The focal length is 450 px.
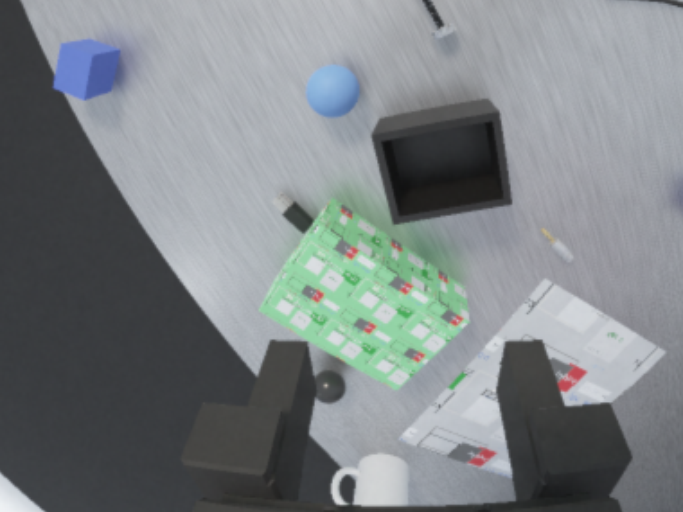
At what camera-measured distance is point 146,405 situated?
181.5 cm

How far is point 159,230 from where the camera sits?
460 mm

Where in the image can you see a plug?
(293,212)

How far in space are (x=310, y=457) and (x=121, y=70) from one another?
5.716ft

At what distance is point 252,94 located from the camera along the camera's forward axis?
374 mm

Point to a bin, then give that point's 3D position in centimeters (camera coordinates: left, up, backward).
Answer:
[443, 160], at (-8.6, 8.2, -37.1)

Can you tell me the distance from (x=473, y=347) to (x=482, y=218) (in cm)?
15.4

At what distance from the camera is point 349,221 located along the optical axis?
39.2 cm

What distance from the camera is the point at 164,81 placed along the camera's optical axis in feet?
1.247

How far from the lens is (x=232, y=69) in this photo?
366 millimetres

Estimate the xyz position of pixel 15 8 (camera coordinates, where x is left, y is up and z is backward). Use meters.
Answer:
(1.107, 0.780, -1.053)

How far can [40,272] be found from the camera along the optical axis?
155.2 centimetres

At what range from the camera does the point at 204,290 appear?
19.21 inches

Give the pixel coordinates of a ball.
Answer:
[333,90]

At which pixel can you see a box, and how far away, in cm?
(365, 297), 38.5 cm

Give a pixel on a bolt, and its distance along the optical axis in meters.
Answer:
(432, 11), 0.305 meters

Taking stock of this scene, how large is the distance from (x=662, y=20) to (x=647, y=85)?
61mm

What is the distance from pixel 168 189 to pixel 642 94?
459 mm

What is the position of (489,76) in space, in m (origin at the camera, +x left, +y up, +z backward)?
(-0.117, 0.148, -0.332)
